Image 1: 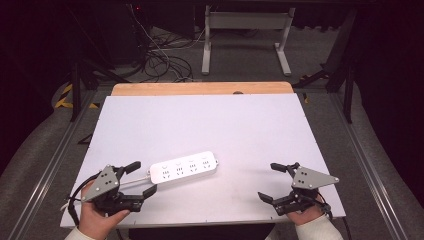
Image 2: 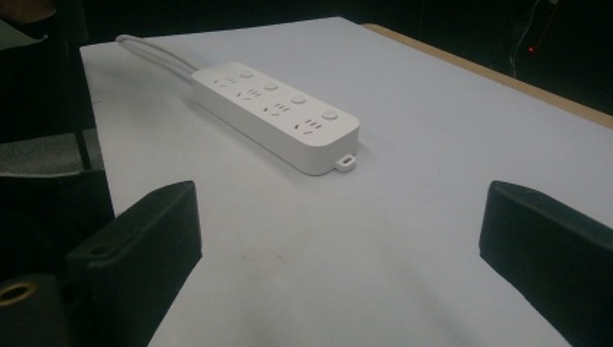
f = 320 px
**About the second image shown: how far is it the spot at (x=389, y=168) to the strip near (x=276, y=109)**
approximately 119 mm

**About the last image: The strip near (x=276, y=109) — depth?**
approximately 299 mm

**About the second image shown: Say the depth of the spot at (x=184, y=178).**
approximately 260 mm

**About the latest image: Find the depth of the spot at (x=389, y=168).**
approximately 287 mm

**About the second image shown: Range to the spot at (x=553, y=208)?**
approximately 71 mm

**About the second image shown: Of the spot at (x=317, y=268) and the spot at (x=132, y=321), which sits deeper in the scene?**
the spot at (x=317, y=268)

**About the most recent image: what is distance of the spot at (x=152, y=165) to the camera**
approximately 269 mm

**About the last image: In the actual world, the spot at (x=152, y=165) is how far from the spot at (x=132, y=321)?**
approximately 232 mm

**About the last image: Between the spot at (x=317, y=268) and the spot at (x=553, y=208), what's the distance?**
approximately 148 mm

